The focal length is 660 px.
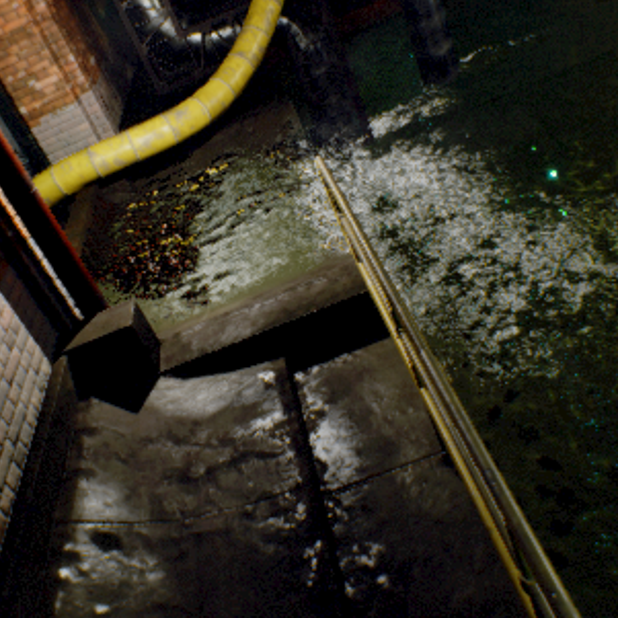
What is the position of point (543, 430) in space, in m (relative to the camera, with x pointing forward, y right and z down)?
(9.84, 3.22, 1.63)

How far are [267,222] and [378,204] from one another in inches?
161

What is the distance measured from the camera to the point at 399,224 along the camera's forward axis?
11.0m

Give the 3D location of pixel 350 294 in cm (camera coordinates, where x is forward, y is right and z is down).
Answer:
(461, 26, -12)

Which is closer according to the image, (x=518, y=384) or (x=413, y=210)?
(x=518, y=384)

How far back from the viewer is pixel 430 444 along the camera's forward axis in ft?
12.4

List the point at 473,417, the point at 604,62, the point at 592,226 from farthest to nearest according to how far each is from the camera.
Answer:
the point at 604,62 > the point at 592,226 > the point at 473,417

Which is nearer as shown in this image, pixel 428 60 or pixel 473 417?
pixel 473 417

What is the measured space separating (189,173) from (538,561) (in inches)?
284

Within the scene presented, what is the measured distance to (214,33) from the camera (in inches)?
352

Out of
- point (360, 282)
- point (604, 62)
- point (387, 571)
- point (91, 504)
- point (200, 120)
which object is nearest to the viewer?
point (387, 571)

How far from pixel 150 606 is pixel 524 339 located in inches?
363

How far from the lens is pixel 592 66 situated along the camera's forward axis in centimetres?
1682

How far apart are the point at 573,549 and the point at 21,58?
8.48 meters

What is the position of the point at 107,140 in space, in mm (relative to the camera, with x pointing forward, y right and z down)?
(7493, -2424, -2024)

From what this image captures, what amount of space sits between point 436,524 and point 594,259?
1062 cm

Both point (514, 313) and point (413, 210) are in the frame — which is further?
point (413, 210)

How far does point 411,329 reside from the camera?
8.16 feet

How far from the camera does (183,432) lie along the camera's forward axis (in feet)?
13.8

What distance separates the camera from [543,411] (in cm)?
1011

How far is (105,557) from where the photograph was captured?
3.43 metres

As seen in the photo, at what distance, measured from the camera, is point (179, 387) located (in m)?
4.58

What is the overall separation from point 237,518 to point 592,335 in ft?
28.6
